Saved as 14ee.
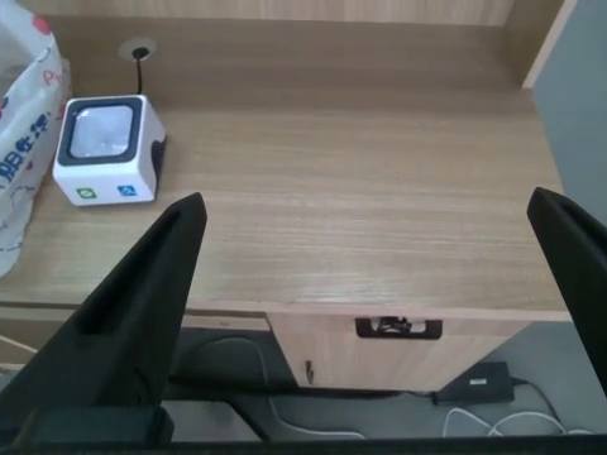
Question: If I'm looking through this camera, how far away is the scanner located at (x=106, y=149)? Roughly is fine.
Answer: 47 centimetres

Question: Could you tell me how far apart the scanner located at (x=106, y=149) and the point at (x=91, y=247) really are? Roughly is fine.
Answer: 11 centimetres

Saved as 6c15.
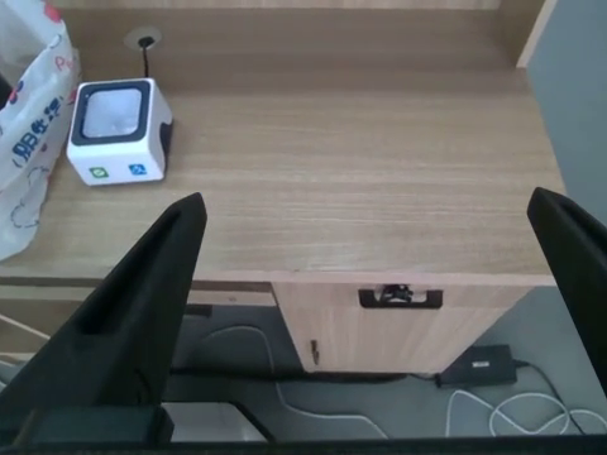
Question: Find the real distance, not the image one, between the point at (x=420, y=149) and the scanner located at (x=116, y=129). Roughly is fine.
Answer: 37 centimetres

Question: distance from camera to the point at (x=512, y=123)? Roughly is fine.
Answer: 53 centimetres

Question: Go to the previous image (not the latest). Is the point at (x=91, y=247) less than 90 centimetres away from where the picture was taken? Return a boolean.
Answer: true

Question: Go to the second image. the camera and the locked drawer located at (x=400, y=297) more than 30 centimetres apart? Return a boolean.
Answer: true

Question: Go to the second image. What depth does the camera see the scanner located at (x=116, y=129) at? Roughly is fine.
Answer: 49 centimetres

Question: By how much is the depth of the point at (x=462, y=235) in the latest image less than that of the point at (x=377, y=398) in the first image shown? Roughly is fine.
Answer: 57 centimetres

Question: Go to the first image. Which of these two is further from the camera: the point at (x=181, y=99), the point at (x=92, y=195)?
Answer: the point at (x=181, y=99)

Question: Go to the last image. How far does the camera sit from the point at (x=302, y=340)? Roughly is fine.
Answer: 73 centimetres

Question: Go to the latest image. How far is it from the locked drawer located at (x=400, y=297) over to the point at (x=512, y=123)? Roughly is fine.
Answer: 28 centimetres

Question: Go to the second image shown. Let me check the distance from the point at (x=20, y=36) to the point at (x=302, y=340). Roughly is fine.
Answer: 60 centimetres

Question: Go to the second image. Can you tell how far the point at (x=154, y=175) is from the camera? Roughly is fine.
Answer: 51 centimetres

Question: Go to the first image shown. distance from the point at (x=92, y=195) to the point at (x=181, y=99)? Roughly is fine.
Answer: 18 centimetres

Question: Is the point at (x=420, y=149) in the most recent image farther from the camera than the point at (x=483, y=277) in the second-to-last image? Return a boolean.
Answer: true

